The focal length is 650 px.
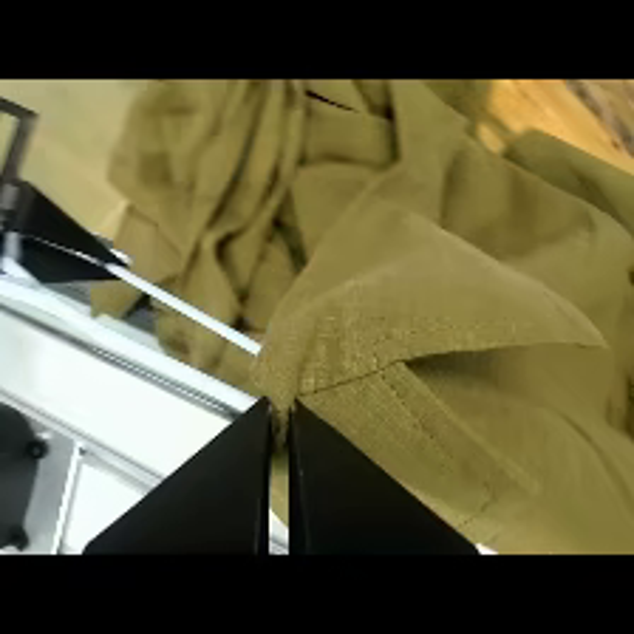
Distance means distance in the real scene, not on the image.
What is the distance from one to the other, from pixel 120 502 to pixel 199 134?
0.350m

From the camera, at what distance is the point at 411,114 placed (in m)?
0.428

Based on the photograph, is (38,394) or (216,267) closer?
(216,267)

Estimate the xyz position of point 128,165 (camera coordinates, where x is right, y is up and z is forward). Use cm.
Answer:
(-11.3, 14.5, 50.3)

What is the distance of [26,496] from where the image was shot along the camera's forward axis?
2.135 feet

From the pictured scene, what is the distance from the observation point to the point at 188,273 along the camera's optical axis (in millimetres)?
485

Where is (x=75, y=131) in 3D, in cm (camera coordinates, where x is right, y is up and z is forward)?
(-17.2, 19.0, 55.8)

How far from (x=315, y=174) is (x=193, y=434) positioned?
9.99 inches

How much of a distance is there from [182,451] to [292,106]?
0.308 metres

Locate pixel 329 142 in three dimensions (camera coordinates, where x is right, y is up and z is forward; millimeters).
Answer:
(38, 147, 454)

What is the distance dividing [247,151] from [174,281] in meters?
0.113

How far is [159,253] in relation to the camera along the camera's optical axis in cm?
51.7

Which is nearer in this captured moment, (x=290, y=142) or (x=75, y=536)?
(x=290, y=142)

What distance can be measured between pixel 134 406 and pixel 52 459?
0.371 ft

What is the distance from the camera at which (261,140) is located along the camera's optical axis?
17.92 inches

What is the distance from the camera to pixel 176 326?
0.530 m

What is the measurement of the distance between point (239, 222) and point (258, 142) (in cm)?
5.6

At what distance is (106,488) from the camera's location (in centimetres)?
62.6

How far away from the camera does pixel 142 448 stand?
60.6 centimetres

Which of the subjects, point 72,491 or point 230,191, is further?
point 72,491

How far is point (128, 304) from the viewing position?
537mm
